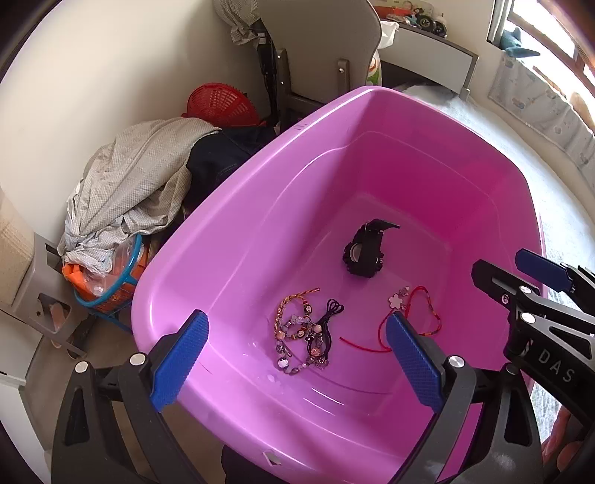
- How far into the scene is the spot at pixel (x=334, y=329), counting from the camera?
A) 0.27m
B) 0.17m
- A
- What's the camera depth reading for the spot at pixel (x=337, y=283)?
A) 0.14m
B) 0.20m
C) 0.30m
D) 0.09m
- C
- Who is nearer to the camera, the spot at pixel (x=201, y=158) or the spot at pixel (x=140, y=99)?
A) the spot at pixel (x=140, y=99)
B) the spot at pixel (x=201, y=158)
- B
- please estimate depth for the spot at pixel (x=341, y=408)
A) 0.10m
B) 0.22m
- B
